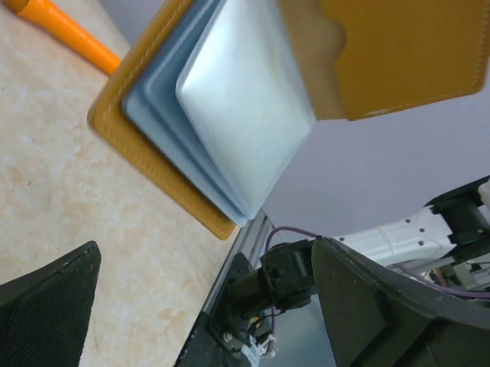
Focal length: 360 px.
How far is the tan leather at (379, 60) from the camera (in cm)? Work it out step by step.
Physical size ≈ 7.3 cm
Edge pixels: (297, 60), (487, 60)
Size in pixels = 487 − 297 = 190 px
Distance = focal length × physical size ÷ size in pixels = 360 × 7.3 ÷ 190 = 13.8 cm
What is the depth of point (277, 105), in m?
0.15
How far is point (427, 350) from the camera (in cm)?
7.2
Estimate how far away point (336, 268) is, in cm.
11.9
